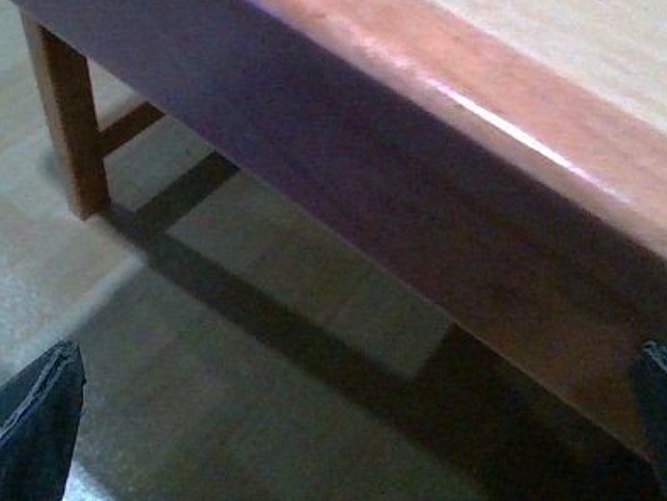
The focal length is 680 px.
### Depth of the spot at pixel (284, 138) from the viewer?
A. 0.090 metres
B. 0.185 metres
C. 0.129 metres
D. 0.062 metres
C.

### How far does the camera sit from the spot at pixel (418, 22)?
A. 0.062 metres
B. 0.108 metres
B.

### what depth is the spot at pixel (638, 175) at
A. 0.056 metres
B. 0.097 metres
B.

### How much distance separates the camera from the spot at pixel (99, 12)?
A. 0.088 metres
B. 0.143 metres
B.

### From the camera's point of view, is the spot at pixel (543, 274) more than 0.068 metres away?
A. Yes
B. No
A.

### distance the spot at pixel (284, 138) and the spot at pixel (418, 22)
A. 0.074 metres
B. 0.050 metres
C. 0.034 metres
C.

